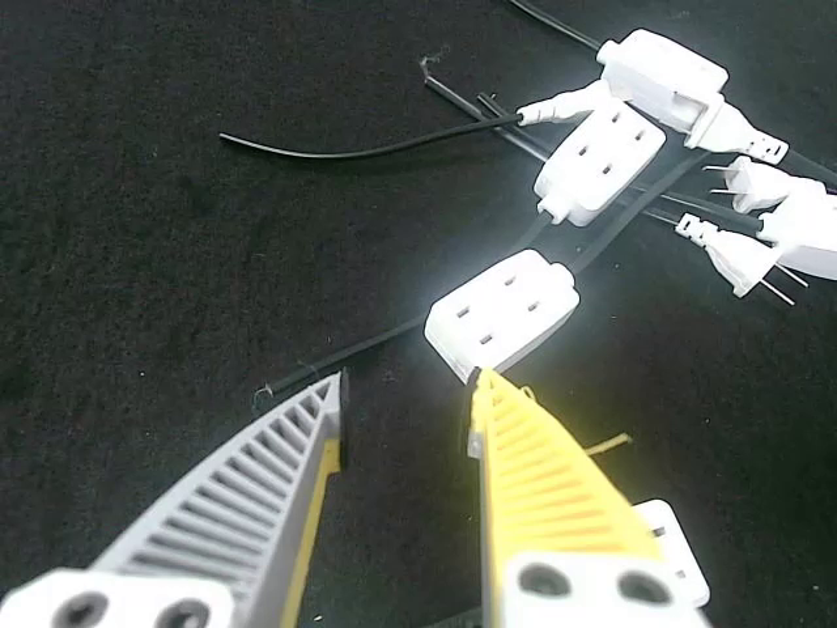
[request] Length of the white outlet socket? Answer in millimeters. Just the number.
[reply] 56
[request] How wide is the white outlet socket from the gripper's point of view? Answer in millimeters. Just the number.
[reply] 31
[request] how far is the white outlet socket near (504, 310) from the loose plug near (733, 254) in real life
Answer in millimeters. Just the number.
[reply] 104
